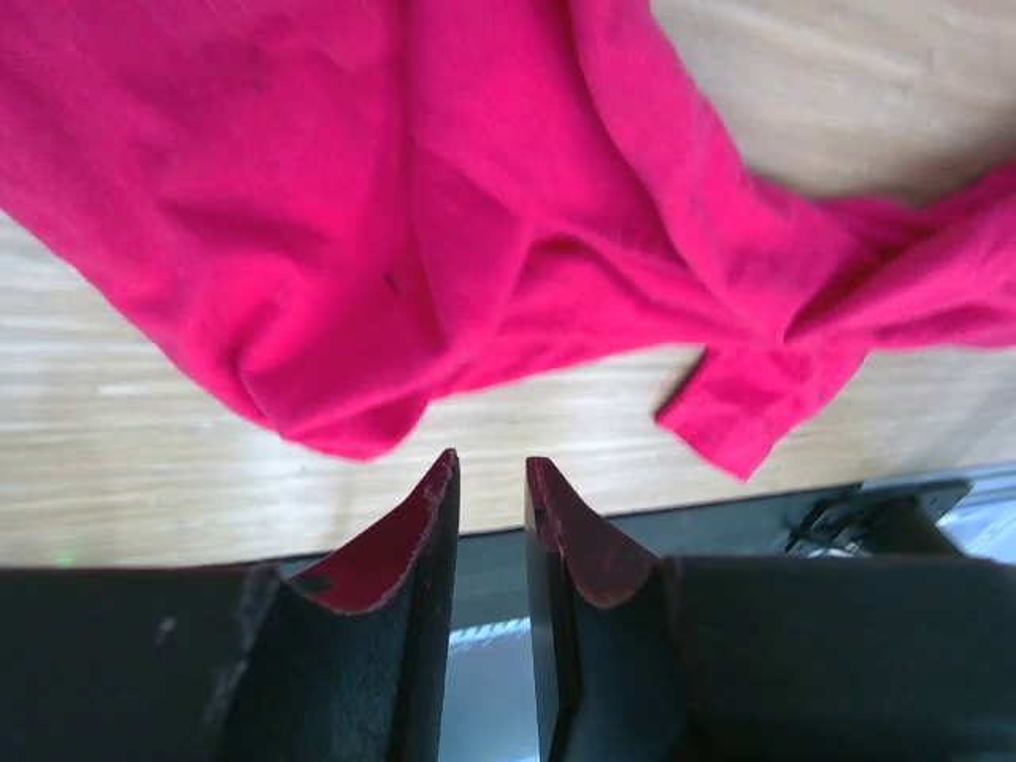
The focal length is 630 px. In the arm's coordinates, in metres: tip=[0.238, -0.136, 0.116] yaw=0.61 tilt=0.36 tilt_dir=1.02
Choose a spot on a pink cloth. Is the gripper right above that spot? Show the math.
Pink cloth: at (365, 210)
Spot straight below the gripper: (420, 293)
Gap right in the picture ~ -0.010 m
Gap up in the picture ~ 0.018 m
Picture right, in the arm's axes = (cos(yaw), sin(yaw)) = (cos(0.61), sin(0.61)) = (0.820, 0.573)
Picture up, in the arm's axes = (-sin(yaw), cos(yaw)) = (-0.573, 0.820)
Move = gap right * picture right + gap up * picture up = -0.010 * (0.820, 0.573) + 0.018 * (-0.573, 0.820) = (-0.019, 0.009) m
Goal = tip + move = (0.238, -0.136) + (-0.019, 0.009) = (0.219, -0.127) m
Length of the move = sqrt((-0.019)**2 + 0.009**2) = 0.021 m
Lined up (within 0.02 m)? 0.021 >= 0.02, so no
